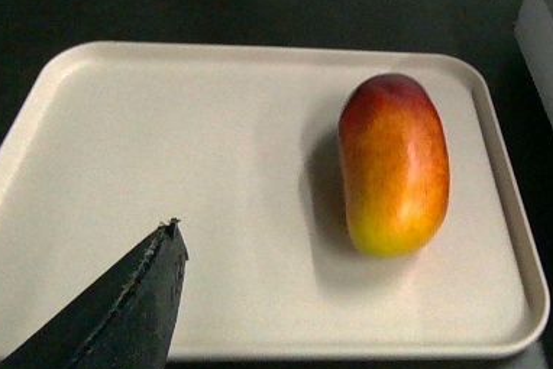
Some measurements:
- Check the distance from my fingertips to the beige tray near (x=133, y=136).
- Around 302 mm to the beige tray near (x=133, y=136).
- How far does the TCP still need to travel forward to reach the level of the mango near (x=390, y=129)?
- Looks like 181 mm.
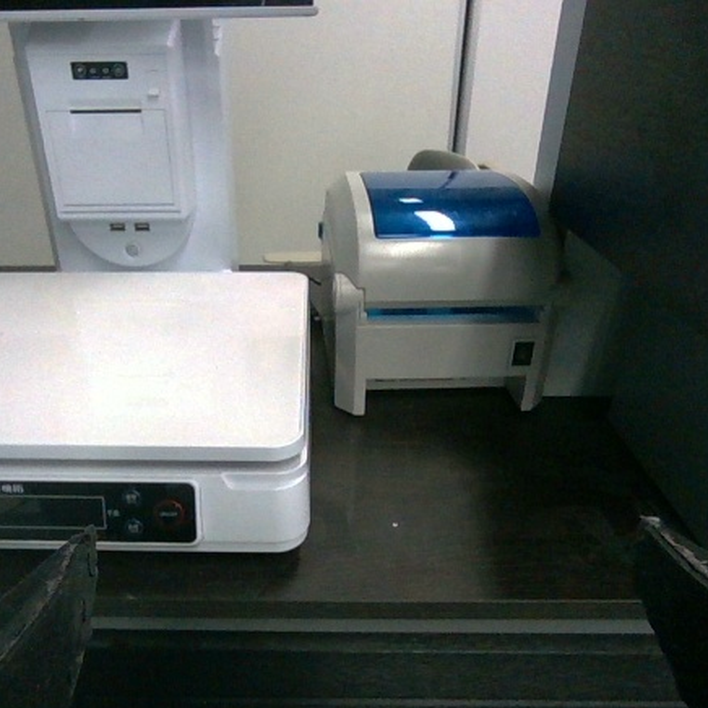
- Check the distance from my fingertips to the black display strip near (x=4, y=510).
- Around 319 mm to the black display strip near (x=4, y=510).
